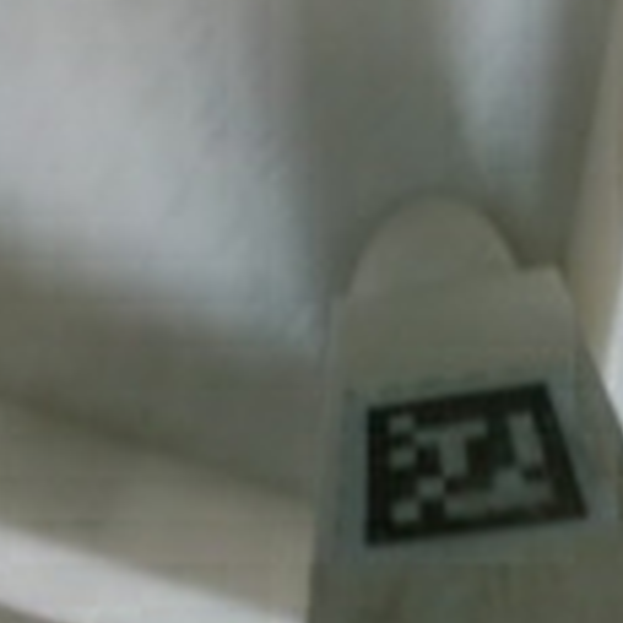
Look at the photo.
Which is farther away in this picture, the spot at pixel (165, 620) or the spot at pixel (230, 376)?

spot at pixel (230, 376)

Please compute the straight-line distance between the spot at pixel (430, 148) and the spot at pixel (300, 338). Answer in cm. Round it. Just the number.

3

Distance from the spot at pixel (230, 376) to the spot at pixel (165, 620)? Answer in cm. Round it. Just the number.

3

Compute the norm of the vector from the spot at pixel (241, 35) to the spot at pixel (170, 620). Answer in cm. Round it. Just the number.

5

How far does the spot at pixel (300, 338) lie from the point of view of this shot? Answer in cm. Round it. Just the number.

14

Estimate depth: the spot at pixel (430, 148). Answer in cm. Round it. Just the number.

14

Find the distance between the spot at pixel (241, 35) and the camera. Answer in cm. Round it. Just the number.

14

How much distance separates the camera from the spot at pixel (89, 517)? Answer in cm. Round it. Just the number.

13

